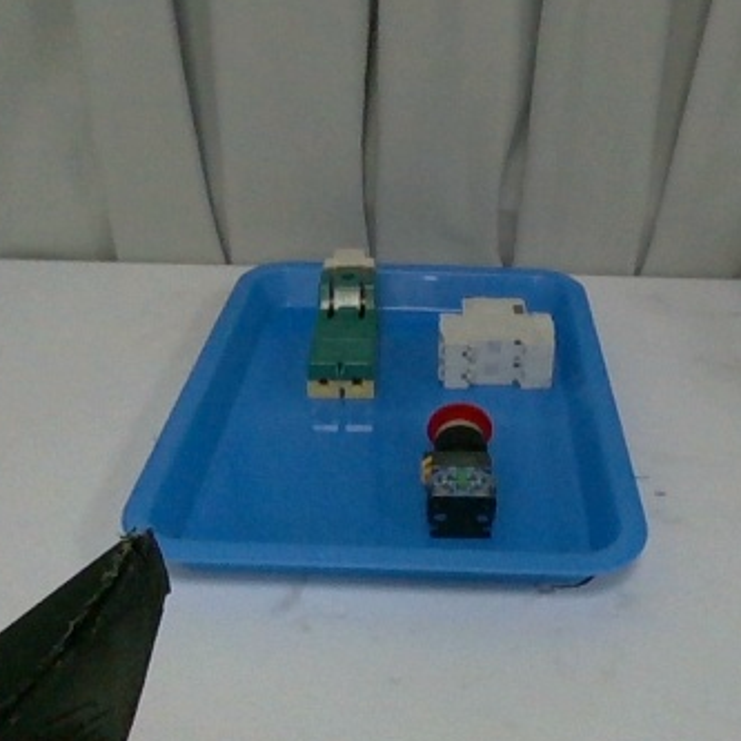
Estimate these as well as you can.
The lateral move that lines the hand up with the blue tray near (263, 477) is ten centimetres to the left.
The axial distance from the jaws to the blue tray is thirty-four centimetres.
